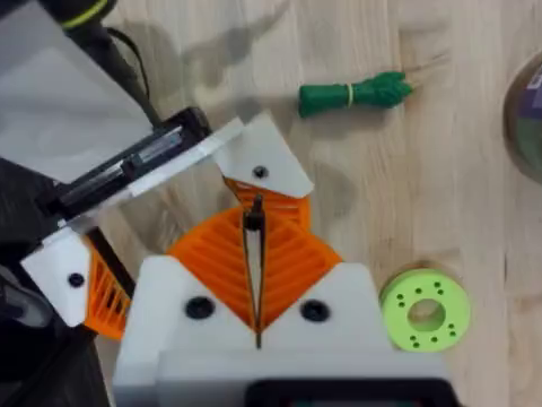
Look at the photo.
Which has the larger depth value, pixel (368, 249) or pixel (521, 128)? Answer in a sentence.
Of the two, pixel (368, 249) and pixel (521, 128), the farther is pixel (368, 249).
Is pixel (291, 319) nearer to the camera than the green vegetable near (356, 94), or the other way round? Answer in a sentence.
For the green vegetable near (356, 94) versus pixel (291, 319), closer to the camera is pixel (291, 319).
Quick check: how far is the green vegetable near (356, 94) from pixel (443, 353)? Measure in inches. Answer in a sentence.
Measured in 3D, the distance from the green vegetable near (356, 94) to pixel (443, 353) is 11.6 in.
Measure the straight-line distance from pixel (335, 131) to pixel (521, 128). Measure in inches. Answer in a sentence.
The direct distance between pixel (335, 131) and pixel (521, 128) works out to 6.2 in.
